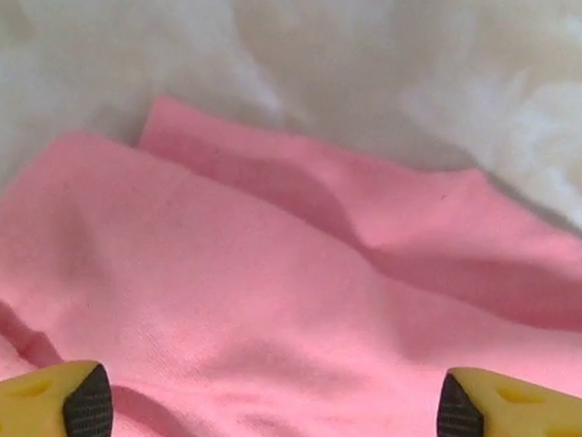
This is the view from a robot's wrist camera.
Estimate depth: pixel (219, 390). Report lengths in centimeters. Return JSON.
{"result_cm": 13.6}
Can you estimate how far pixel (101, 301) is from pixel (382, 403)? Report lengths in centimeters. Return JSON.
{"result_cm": 7.6}
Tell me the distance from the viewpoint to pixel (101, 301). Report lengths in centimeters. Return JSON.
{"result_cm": 12.3}
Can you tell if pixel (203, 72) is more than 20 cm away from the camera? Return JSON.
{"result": false}
